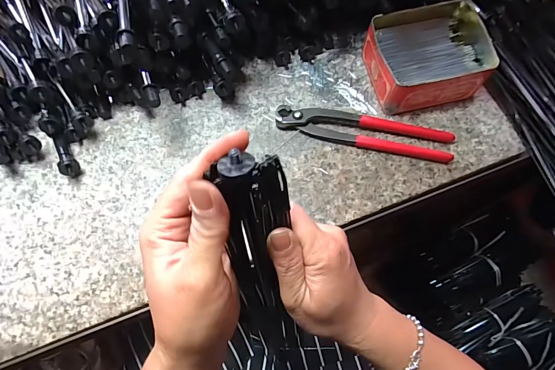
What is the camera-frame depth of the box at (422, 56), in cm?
38.2
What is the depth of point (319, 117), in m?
0.367
